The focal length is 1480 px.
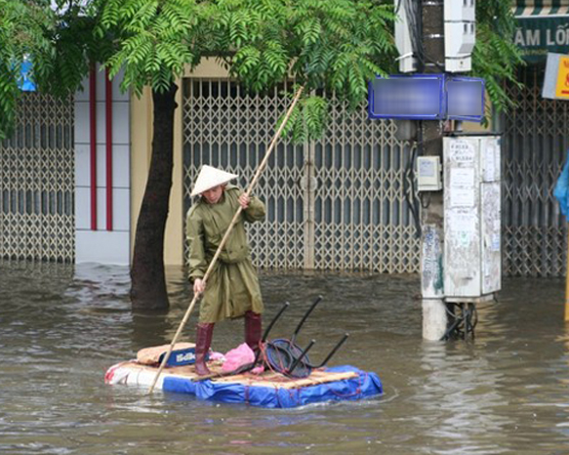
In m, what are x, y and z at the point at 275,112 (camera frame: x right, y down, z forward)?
(-0.11, -1.44, 18.53)

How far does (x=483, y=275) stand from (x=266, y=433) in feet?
12.8

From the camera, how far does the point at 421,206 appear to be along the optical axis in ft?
42.8

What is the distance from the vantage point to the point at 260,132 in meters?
18.6

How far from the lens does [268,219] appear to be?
18658 millimetres

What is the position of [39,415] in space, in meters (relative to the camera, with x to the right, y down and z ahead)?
(-1.66, 1.27, 10.01)

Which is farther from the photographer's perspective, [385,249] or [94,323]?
[385,249]

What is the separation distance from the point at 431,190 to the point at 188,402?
137 inches

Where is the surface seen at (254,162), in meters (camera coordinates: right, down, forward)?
(-0.38, -0.82, 18.64)

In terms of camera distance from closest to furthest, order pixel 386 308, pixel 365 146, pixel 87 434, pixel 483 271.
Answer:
pixel 87 434
pixel 483 271
pixel 386 308
pixel 365 146

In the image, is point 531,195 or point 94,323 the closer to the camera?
point 94,323

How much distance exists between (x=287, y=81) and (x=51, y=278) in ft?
12.3

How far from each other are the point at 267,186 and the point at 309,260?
1068mm

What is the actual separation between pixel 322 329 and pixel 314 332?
0.17 metres

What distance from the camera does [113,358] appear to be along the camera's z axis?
1237cm

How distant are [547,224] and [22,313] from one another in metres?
6.37

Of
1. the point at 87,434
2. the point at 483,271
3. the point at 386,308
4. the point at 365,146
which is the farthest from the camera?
the point at 365,146

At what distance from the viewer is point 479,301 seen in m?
12.8

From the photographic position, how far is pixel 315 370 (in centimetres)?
1075

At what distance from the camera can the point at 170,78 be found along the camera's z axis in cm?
1241

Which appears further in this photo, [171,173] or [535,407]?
[171,173]

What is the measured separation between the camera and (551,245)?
1758cm

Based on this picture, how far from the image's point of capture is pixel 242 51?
40.1ft
